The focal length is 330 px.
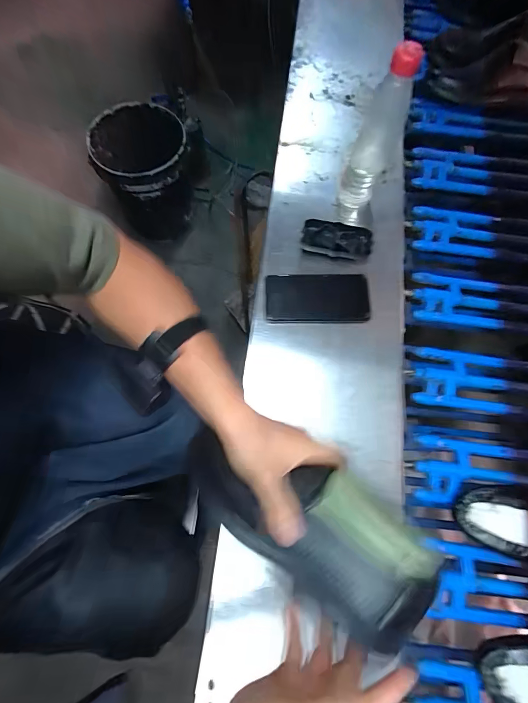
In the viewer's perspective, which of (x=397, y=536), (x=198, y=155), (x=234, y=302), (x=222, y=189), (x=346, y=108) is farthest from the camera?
(x=222, y=189)

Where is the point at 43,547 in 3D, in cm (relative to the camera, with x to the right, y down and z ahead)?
(-26.3, 23.4, 39.7)

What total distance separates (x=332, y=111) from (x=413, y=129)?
200 mm

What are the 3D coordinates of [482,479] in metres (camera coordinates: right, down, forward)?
(0.324, 0.190, 0.494)

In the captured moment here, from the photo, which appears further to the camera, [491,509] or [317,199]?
[317,199]

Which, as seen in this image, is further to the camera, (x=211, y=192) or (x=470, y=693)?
(x=211, y=192)

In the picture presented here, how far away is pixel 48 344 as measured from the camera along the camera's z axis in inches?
18.40

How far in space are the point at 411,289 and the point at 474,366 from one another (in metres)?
0.162

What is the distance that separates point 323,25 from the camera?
0.750m

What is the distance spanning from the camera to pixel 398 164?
1.944ft

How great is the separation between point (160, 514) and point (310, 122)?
738 mm

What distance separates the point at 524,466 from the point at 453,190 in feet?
1.706

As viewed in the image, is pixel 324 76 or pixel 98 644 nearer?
pixel 98 644

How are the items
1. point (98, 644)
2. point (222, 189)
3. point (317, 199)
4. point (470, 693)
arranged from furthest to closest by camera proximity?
point (222, 189) → point (317, 199) → point (470, 693) → point (98, 644)

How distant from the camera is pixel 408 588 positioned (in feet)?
0.886

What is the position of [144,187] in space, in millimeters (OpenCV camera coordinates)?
(-386, -530, 1076)

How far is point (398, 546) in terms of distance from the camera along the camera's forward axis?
0.274m

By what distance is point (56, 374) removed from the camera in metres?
0.447

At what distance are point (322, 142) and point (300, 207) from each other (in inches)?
5.91

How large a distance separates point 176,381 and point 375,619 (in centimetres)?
26.6

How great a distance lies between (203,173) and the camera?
142.4cm

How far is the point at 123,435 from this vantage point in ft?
1.399

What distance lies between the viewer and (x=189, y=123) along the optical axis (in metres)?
1.353
